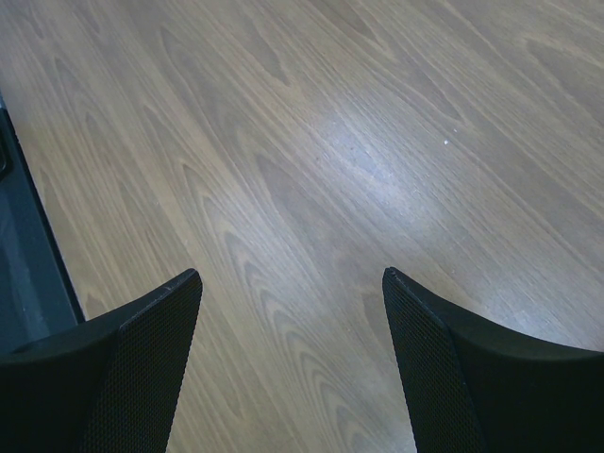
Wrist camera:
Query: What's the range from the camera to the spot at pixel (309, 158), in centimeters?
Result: ~32 centimeters
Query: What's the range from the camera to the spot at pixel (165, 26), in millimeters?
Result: ~421 millimeters
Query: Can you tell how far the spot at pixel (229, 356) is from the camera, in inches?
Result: ~12 inches
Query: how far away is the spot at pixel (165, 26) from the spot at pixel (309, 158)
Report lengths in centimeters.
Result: ~26 centimeters
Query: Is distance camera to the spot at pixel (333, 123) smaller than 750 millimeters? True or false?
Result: true
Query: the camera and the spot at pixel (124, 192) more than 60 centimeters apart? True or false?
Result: false
